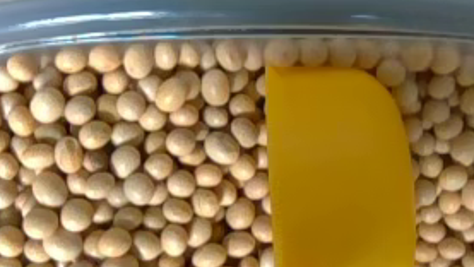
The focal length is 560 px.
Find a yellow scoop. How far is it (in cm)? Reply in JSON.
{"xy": [337, 146], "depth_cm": 11.0}
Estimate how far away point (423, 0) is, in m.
0.102
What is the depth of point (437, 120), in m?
0.129
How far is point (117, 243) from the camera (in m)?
0.119
